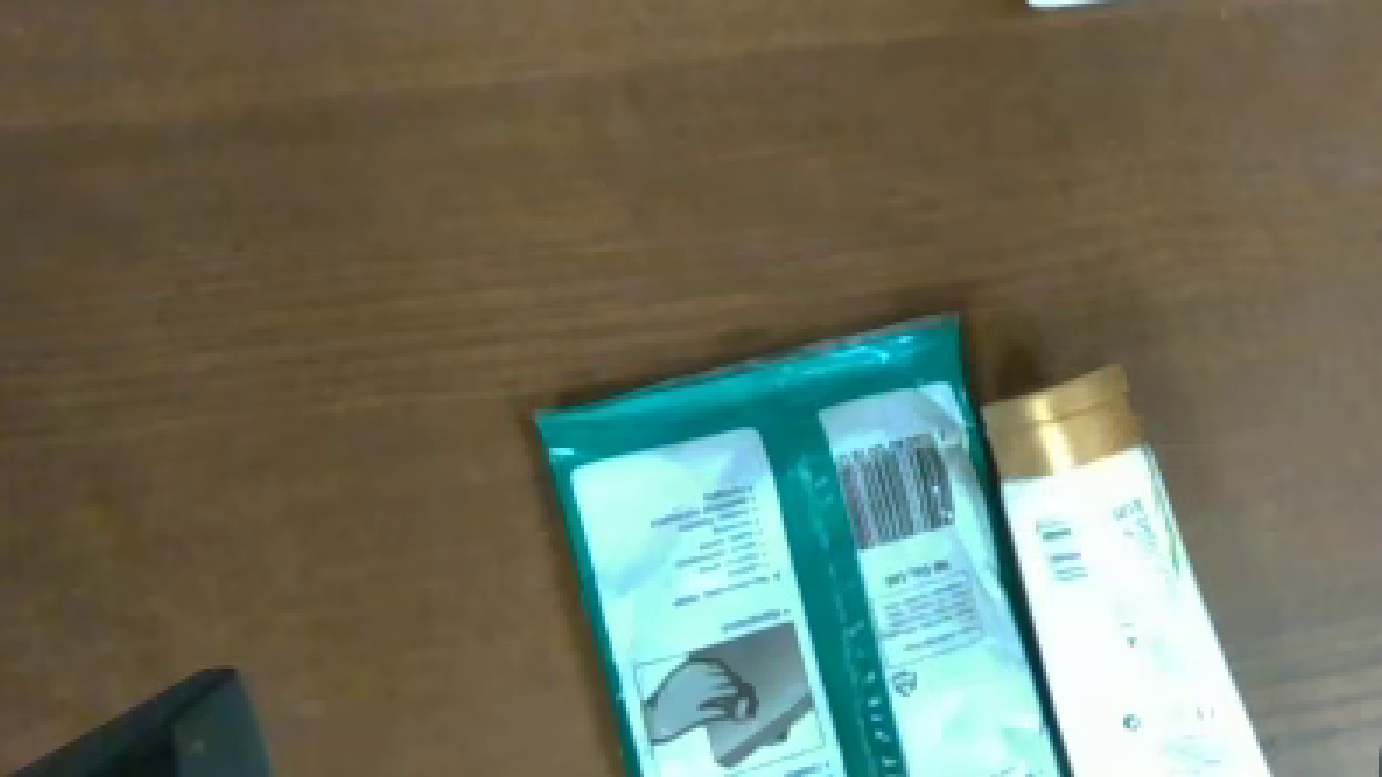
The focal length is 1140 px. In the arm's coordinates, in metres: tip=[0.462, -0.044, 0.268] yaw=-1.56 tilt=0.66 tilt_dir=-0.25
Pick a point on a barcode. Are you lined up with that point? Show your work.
Barcode: at (893, 477)
Spot straight below the gripper: (660, 584)
Offset right in the image ≈ 0.074 m
Offset up in the image ≈ 0.035 m
Image right, in the arm's axes = (cos(yaw), sin(yaw)) = (cos(-1.56), sin(-1.56)) = (0.011, -1.000)
Image up, in the arm's axes = (-sin(yaw), cos(yaw)) = (1.000, 0.011)
Move = offset right * image right + offset up * image up = 0.074 * (0.011, -1.000) + 0.035 * (1.000, 0.011) = (0.036, -0.074) m
Goal = tip + move = (0.462, -0.044) + (0.036, -0.074) = (0.498, -0.118) m
Distance to move = sqrt(0.036^2 + (-0.074)^2) = 0.082 m
Lined up (within 0.02 m)? 0.082 >= 0.02, so no
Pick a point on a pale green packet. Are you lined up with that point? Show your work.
Pale green packet: at (778, 516)
Spot straight below the gripper: (660, 584)
Offset right in the image ≈ 0.036 m
Offset up in the image ≈ 0.022 m
Image right, in the arm's axes = (cos(yaw), sin(yaw)) = (cos(-1.56), sin(-1.56)) = (0.011, -1.000)
Image up, in the arm's axes = (-sin(yaw), cos(yaw)) = (1.000, 0.011)
Move = offset right * image right + offset up * image up = 0.036 * (0.011, -1.000) + 0.022 * (1.000, 0.011) = (0.022, -0.036) m
Goal = tip + move = (0.462, -0.044) + (0.022, -0.036) = (0.484, -0.080) m
Distance to move = sqrt(0.022^2 + (-0.036)^2) = 0.042 m
Lined up (within 0.02 m)? 0.042 >= 0.02, so no
